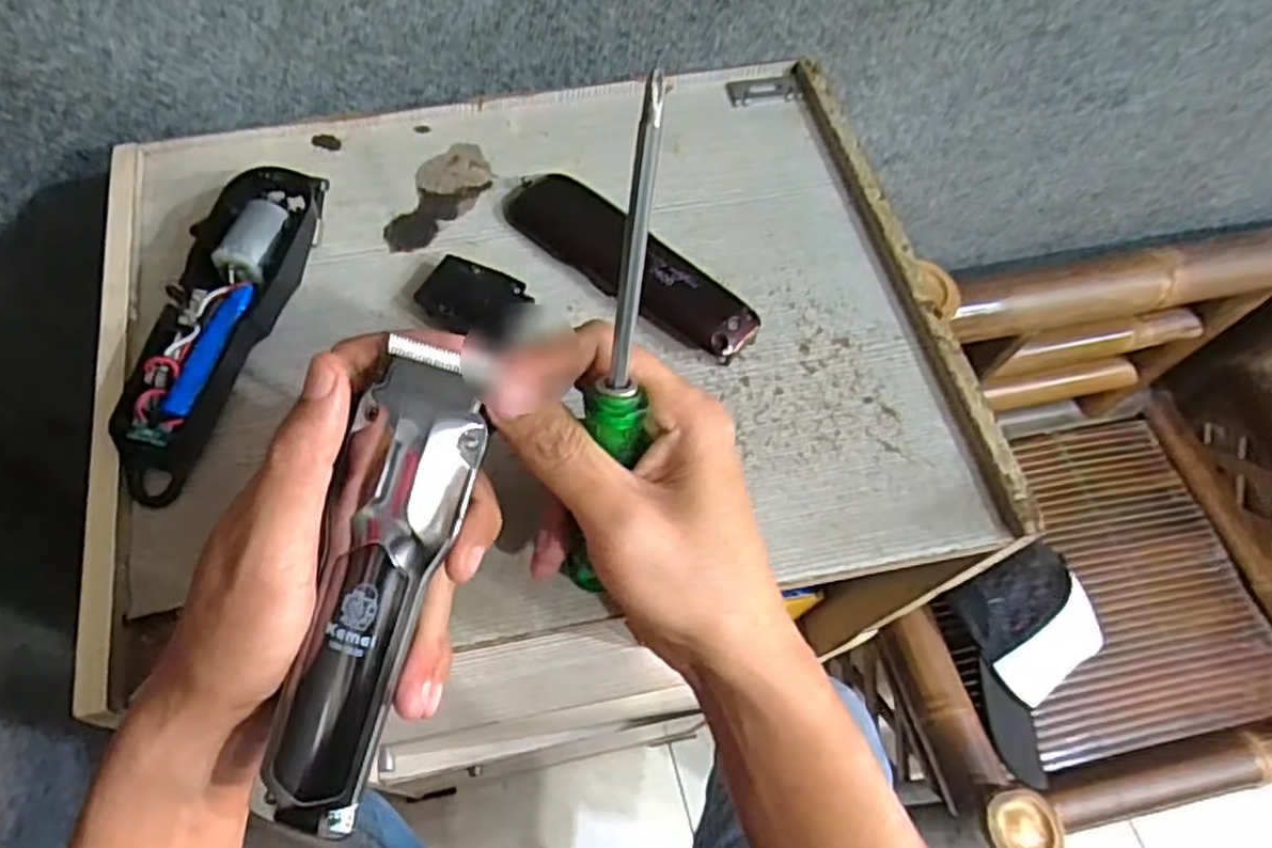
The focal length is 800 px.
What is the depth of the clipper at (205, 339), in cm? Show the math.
Edge pixels: (282, 166), (140, 505)
Real size ≈ 17.2 cm
Apparent size = √((282 - 140)² + (505 - 166)²) = 368 px
Distance = focal length × real size / apparent size = 800 × 17.2 / 368 = 37.4 cm
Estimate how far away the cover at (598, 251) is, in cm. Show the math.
Edge pixels: (521, 186), (744, 347)
Real size ≈ 13.9 cm
Apparent size = √((744 - 521)² + (347 - 186)²) = 275 px
Distance = focal length × real size / apparent size = 800 × 13.9 / 275 = 40.4 cm
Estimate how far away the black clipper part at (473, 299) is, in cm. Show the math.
Edge pixels: (435, 266), (533, 302)
Real size ≈ 5.1 cm
Apparent size = √((533 - 435)² + (302 - 266)²) = 104 px
Distance = focal length × real size / apparent size = 800 × 5.1 / 104 = 39.2 cm
